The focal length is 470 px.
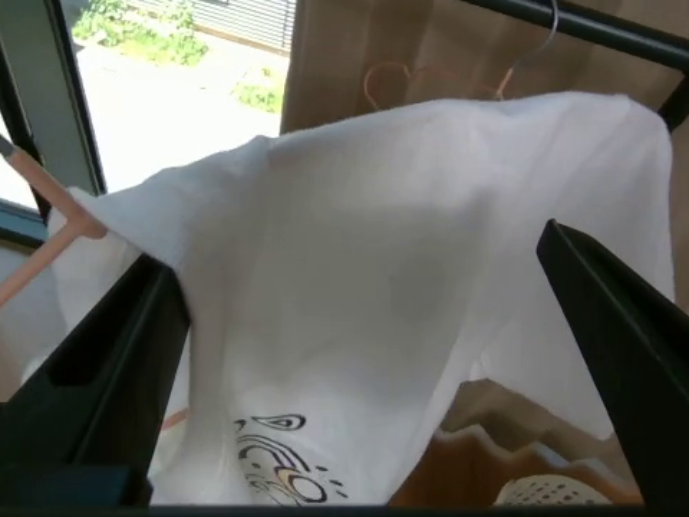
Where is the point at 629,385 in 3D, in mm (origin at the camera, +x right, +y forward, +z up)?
(63, 102, -28)

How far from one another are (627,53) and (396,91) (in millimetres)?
220

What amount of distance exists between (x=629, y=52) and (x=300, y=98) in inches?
12.92

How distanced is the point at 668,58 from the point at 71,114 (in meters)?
0.76

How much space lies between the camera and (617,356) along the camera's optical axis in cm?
10.5

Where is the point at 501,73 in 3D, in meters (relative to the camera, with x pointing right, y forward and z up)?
(0.162, 0.474, 0.189)

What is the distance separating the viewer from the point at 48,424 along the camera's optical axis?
0.08m

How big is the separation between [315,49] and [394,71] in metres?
0.09

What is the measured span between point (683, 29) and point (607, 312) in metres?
0.44

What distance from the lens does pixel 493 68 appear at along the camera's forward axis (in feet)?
1.55

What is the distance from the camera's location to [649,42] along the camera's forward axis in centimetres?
40.7

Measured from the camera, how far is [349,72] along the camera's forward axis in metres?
0.51

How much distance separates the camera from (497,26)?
44.5 centimetres

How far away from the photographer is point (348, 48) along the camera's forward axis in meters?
0.49

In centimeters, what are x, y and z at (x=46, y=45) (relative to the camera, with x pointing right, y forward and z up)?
(-40.2, 61.6, 28.8)

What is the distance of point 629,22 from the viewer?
406 mm

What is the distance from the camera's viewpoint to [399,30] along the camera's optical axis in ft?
1.54
